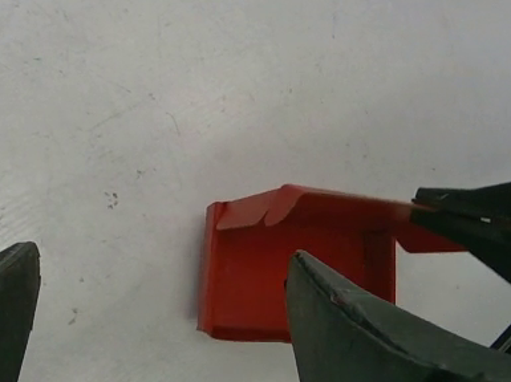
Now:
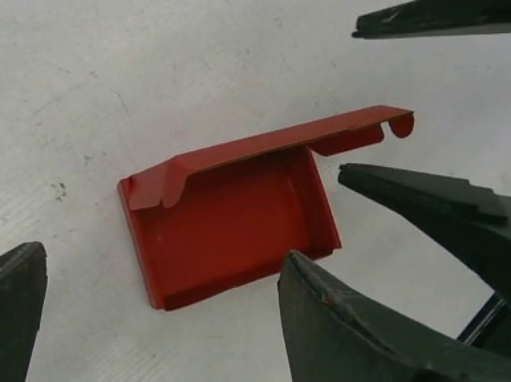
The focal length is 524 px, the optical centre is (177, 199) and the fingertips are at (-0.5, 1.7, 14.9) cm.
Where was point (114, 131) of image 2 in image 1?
[166, 150]
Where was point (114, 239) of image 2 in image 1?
[158, 251]
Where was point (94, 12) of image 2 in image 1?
[157, 40]
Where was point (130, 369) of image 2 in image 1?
[162, 374]
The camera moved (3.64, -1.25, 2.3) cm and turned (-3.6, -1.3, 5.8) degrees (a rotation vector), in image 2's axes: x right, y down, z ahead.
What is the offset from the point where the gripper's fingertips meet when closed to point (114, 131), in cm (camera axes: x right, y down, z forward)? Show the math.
In image 1: (166, 150)
Lens distortion: small
Without the rotation = (166, 150) rotated by (3.6, 1.3, -5.8) degrees = (171, 117)
Shift in x = 171 - 114 = 57 px
Pixels from centre = 171 - 177 = -6 px
Depth = (focal length * move right - pixels from centre * move ahead) / shift = (524 * 3.64 - (-6) * 2.3) / 57 = (1907.36 - (-13.8)) / 57 = 1921.16 / 57 = 33.7 cm
Right of the camera = (x - centre x) * depth / focal length = (114 - 177) * 33.7 / 524 = -4.1 cm
Down from the camera = (y - centre y) * depth / focal length = (131 - 199) * 33.7 / 524 = -4.4 cm
Offset = (right, down, depth) - fingertips = (-4.1, -4.4, 33.7) - (-0.5, 1.7, 14.9) = (-3.6, -6.1, 18.8) cm
Between the fingers? no
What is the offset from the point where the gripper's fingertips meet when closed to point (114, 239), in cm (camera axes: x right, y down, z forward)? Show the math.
In image 1: (158, 251)
Lens distortion: small
Without the rotation = (158, 251) rotated by (3.6, 1.3, -5.8) degrees = (174, 219)
Shift in x = 174 - 114 = 60 px
Pixels from centre = 174 - 177 = -3 px
Depth = (focal length * move right - pixels from centre * move ahead) / shift = (524 * 3.64 - (-3) * 2.3) / 60 = (1907.36 - (-6.9)) / 60 = 1914.26 / 60 = 31.9 cm
Right of the camera = (x - centre x) * depth / focal length = (114 - 177) * 31.9 / 524 = -3.8 cm
Down from the camera = (y - centre y) * depth / focal length = (239 - 199) * 31.9 / 524 = 2.4 cm
Offset = (right, down, depth) - fingertips = (-3.8, 2.4, 31.9) - (-0.5, 1.7, 14.9) = (-3.3, 0.7, 17.0) cm
Between the fingers? no
